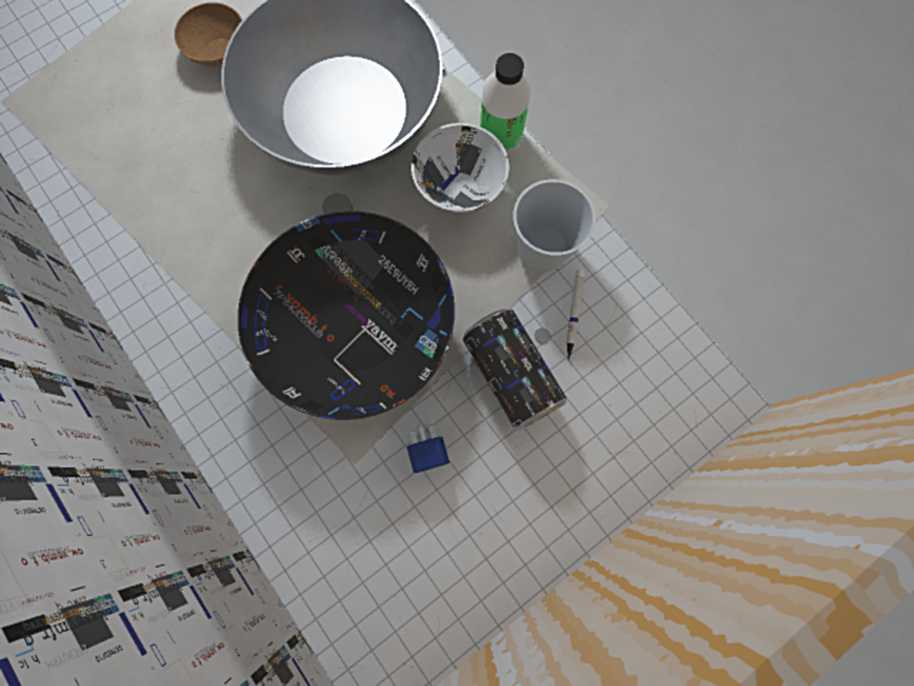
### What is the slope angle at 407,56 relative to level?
50 deg

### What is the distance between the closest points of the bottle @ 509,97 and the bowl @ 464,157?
0.8 cm

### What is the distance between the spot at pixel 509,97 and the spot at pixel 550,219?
14.6 cm

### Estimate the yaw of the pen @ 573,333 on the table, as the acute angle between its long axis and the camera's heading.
10 deg

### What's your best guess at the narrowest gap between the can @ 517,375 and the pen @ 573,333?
3.8 cm

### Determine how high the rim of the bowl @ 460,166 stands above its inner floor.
5.4 cm

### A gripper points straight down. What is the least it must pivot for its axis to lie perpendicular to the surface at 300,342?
29 deg

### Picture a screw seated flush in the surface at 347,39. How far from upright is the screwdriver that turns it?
46 deg

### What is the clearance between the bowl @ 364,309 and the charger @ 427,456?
3.6 cm

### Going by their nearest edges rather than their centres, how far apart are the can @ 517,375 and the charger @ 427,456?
7.2 cm

